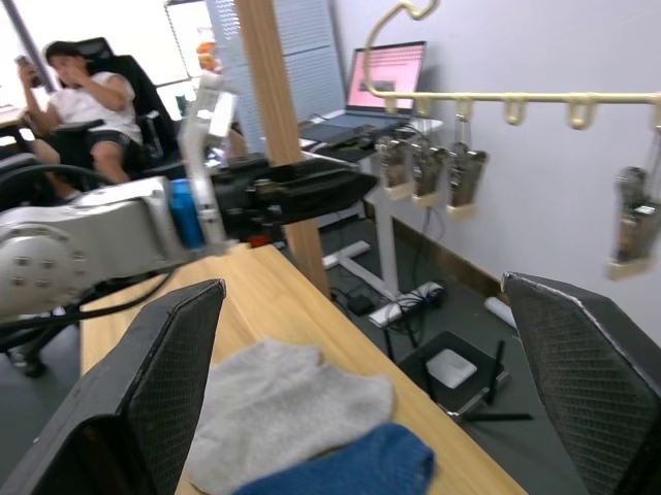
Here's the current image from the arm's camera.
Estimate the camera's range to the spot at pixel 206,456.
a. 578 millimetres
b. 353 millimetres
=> b
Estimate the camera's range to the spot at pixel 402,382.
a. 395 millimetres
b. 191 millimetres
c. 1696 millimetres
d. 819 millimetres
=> a
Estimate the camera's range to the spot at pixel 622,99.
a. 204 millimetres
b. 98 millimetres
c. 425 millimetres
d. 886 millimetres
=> a
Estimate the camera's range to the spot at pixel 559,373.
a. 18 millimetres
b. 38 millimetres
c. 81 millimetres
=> c
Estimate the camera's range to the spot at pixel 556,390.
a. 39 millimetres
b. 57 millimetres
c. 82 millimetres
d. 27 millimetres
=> c
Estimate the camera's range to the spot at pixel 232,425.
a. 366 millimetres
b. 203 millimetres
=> a
